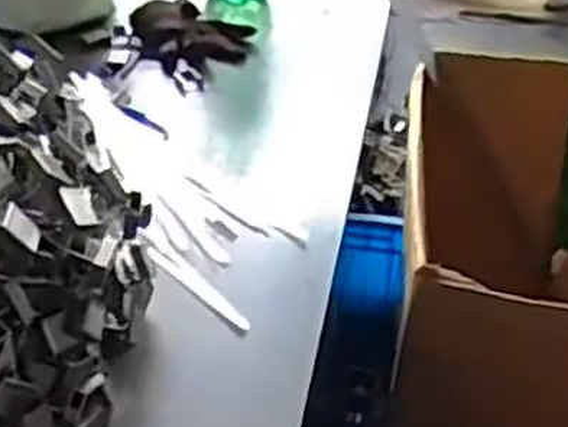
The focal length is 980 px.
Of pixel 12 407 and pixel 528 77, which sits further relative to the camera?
pixel 528 77

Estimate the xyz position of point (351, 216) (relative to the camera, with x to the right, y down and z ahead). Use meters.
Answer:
(0.112, 0.005, 1.607)

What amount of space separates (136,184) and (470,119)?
1.599 ft

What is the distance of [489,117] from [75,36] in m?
0.590

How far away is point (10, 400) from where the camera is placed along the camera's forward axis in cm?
75.0

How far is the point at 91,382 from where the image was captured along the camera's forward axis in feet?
2.598

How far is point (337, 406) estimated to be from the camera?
1.429m

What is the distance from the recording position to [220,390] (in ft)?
2.923

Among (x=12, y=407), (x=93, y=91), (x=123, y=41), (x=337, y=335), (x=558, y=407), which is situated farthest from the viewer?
(x=337, y=335)

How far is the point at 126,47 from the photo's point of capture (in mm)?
1393

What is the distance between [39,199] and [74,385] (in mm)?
149

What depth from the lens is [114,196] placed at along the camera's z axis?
792mm

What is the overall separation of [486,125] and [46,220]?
29.79 inches

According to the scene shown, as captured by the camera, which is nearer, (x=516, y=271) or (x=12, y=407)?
(x=12, y=407)

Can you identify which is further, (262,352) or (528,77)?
(528,77)

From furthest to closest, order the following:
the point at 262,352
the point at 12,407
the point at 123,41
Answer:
the point at 123,41, the point at 262,352, the point at 12,407

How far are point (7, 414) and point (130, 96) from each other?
24.09 inches

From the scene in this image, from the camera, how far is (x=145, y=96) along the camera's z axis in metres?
1.287

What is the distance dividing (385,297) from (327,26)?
44.2 centimetres

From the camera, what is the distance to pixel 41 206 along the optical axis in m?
0.759

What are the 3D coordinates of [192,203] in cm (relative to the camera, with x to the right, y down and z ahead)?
(-9.8, -1.1, 107.1)

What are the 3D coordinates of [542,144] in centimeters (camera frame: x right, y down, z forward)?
(36.1, -9.7, 134.5)

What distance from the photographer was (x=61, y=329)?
2.606ft
